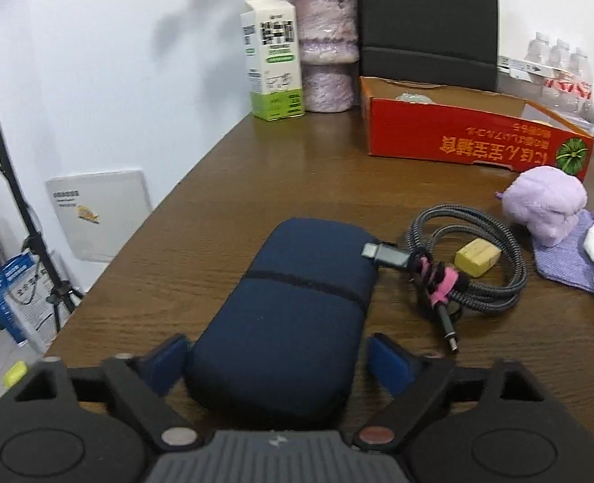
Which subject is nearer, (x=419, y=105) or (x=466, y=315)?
(x=466, y=315)

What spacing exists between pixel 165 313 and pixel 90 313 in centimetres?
5.8

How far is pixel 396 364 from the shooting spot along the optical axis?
112 millimetres

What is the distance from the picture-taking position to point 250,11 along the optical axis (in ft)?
1.482

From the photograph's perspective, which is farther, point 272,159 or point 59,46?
point 59,46

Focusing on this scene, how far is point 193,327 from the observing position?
0.184 m

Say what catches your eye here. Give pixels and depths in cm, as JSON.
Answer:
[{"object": "dark wood-grain counter", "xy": [200, 225], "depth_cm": 27.6}, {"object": "navy pouch", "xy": [290, 316], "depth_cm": 14.7}, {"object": "white panel", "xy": [100, 212], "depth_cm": 92.1}]

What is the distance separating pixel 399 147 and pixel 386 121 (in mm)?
36

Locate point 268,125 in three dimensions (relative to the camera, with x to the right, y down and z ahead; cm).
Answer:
(-4.5, -19.0, 52.8)

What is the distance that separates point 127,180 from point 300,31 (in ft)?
2.037

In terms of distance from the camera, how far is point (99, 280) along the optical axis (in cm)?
22.1

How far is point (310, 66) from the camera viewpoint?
54.6cm

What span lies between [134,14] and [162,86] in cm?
20.7

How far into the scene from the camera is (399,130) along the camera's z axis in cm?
36.1

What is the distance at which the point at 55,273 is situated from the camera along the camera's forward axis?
1.923 feet

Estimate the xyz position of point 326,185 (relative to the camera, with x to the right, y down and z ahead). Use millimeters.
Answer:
(29, -55, 328)

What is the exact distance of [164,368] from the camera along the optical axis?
0.113 metres

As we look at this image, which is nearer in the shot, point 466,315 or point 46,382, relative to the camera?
point 46,382
